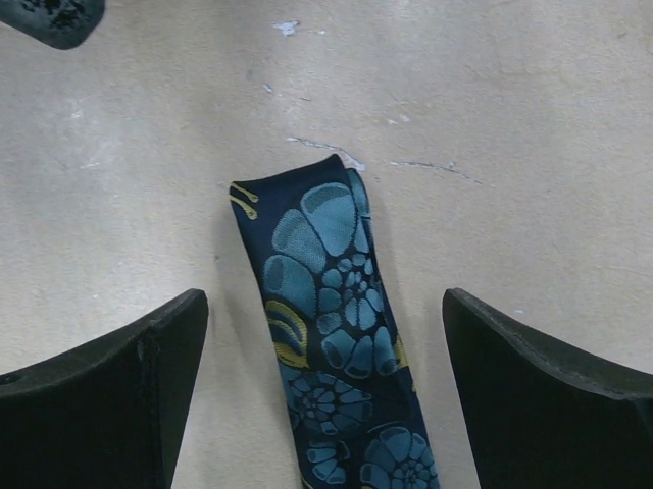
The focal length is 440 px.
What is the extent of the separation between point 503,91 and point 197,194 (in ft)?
0.397

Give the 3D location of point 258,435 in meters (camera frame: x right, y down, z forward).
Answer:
(-0.026, 0.072, 0.166)

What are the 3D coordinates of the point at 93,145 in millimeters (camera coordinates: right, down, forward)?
(-82, -35, 155)

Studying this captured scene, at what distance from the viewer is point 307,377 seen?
13.0 centimetres

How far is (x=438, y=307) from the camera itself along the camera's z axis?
17.0 cm

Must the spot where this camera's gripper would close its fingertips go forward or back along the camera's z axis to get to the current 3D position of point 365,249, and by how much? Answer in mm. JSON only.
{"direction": "back", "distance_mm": 21}

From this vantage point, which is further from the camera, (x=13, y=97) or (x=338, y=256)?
(x=13, y=97)

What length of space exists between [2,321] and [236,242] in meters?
0.087

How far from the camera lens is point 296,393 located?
0.134 metres

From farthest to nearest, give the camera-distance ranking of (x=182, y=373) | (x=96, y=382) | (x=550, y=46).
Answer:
1. (x=550, y=46)
2. (x=182, y=373)
3. (x=96, y=382)

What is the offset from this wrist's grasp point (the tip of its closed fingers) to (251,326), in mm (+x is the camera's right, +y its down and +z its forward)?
(-27, 13, 14)

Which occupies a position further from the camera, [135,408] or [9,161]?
[9,161]

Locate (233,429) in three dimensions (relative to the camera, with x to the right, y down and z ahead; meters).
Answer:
(-0.035, 0.070, 0.165)

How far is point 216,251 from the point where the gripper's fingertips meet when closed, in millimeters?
43

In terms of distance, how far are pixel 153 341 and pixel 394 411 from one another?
0.253 feet

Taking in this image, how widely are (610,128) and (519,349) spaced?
12.8 cm

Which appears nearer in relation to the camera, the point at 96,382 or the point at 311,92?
the point at 96,382

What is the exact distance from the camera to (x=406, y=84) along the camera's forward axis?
165mm

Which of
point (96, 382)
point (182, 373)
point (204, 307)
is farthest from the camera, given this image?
point (204, 307)

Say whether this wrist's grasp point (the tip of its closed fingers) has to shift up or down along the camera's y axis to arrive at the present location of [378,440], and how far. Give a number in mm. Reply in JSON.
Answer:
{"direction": "down", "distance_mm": 46}

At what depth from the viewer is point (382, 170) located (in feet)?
0.542

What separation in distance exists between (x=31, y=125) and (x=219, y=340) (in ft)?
0.327

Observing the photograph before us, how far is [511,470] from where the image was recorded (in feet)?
0.307

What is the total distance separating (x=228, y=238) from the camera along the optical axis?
161mm

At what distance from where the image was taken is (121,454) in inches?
3.47

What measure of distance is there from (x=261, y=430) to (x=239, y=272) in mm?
61

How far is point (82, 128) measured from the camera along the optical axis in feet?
0.507
